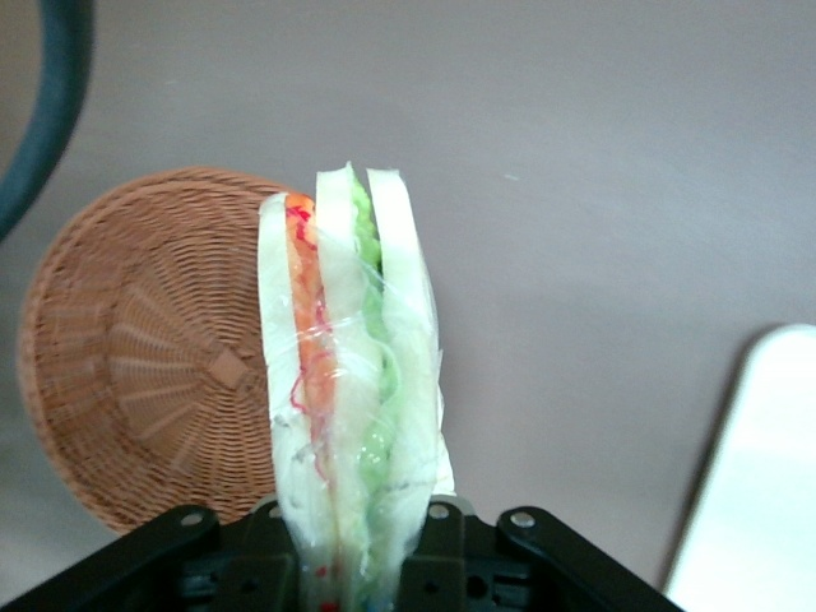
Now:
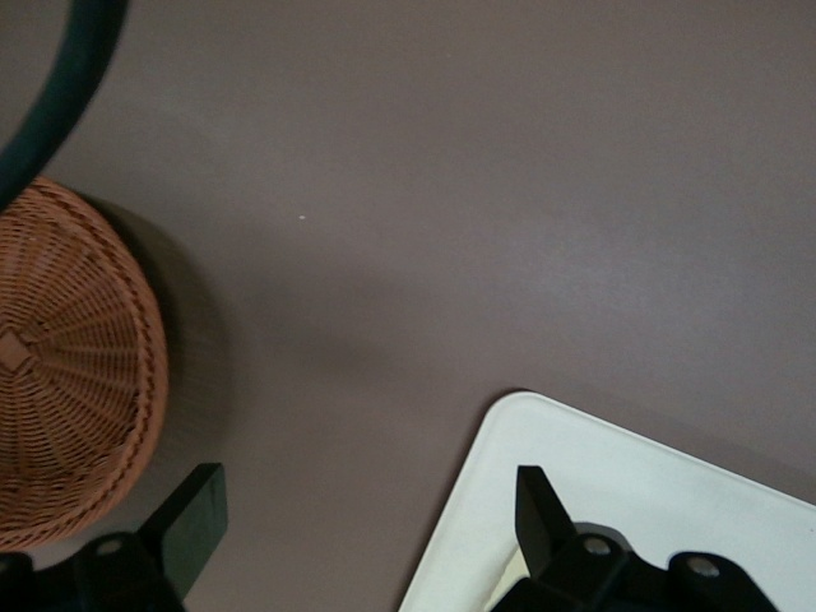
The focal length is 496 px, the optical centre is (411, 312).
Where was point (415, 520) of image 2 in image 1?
[673, 486]
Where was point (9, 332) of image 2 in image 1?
[225, 348]
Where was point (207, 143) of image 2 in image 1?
[395, 116]
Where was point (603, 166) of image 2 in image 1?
out of view
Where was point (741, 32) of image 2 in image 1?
out of view
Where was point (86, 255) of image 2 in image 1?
hidden
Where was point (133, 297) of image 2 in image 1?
hidden
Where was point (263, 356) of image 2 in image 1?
[485, 333]
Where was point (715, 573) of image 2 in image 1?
on the gripper
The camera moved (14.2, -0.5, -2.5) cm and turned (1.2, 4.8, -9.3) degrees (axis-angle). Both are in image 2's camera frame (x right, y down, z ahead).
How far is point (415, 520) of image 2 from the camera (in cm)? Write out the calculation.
In image 1: (673, 486)
Lens distortion: small
Without the rotation = (673, 486) rotated by (-1.2, -4.8, 9.3) degrees = (593, 527)
Shift in x = 593 - 415 = 178 px
Pixels from centre = 593 - 411 = 182 px
Depth = (focal length * move right - pixels from centre * move ahead) / shift = (496 * 14.2 - 182 * (-2.5)) / 178 = (7043.2 - (-455)) / 178 = 7498.2 / 178 = 42.1 cm
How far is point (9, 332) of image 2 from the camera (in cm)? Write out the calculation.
In image 1: (225, 348)
Lens distortion: small
Without the rotation = (225, 348) rotated by (-1.2, -4.8, 9.3) degrees = (171, 325)
Shift in x = 171 - 9 = 162 px
Pixels from centre = 171 - 411 = -240 px
Depth = (focal length * move right - pixels from centre * move ahead) / shift = (496 * 14.2 - (-240) * (-2.5)) / 162 = (7043.2 - 600) / 162 = 6443.2 / 162 = 39.8 cm
